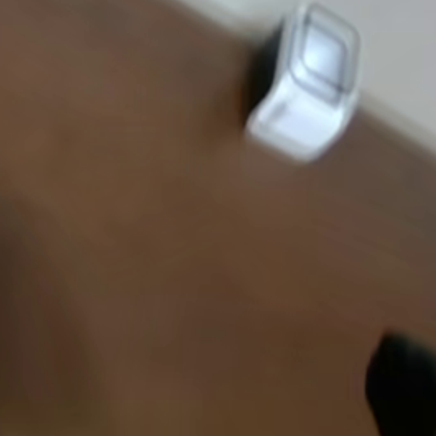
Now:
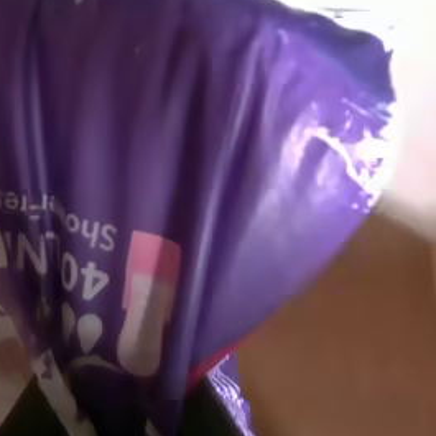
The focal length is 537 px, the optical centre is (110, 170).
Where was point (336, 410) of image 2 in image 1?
out of view
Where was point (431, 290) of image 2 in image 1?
out of view
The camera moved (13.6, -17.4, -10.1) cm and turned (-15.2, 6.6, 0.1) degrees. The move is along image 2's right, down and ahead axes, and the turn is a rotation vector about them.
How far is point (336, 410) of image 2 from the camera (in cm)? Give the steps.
In image 1: out of view, so can't triangulate
Estimated depth ≈ 74.0 cm
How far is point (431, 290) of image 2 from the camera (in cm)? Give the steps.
In image 1: out of view, so can't triangulate
Estimated depth ≈ 98.8 cm
